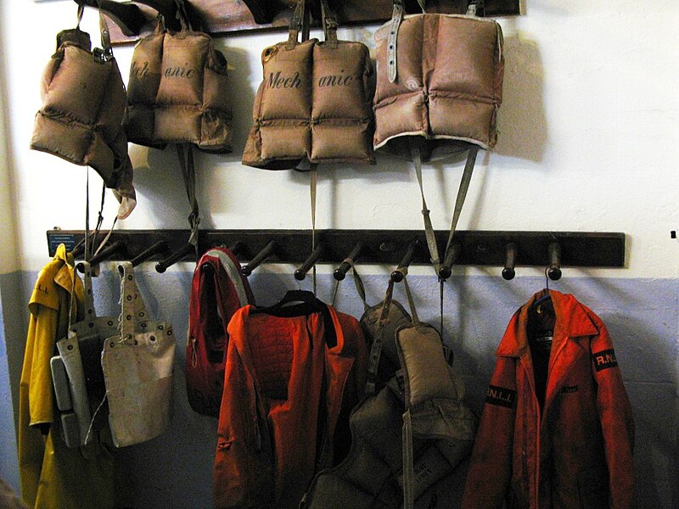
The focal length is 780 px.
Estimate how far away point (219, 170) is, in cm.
259.2
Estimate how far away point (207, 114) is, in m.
2.405
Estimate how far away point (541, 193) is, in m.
2.366
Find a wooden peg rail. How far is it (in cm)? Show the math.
Pixel: (369, 247)
Endpoints: (47, 234), (624, 251)
Size in pixels = sqrt((624 - 47)**2 + (251 - 234)**2) = 577 px
Actual size ~ 182.7 cm
Depth = focal length * actual size / size in pixels = 780 * 182.7 / 577 = 247.0 cm
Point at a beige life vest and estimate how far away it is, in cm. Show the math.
Pixel: (86, 111)
Endpoints: (64, 30), (119, 216)
Size in pixels = sqrt((119 - 64)**2 + (216 - 30)**2) = 194 px
Actual size ~ 58.2 cm
Depth = focal length * actual size / size in pixels = 780 * 58.2 / 194 = 234.0 cm
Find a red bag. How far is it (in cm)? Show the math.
Pixel: (211, 326)
Endpoints: (199, 412), (223, 248)
Size in pixels = sqrt((223 - 199)**2 + (412 - 248)**2) = 166 px
Actual size ~ 52.0 cm
Depth = focal length * actual size / size in pixels = 780 * 52.0 / 166 = 244.3 cm
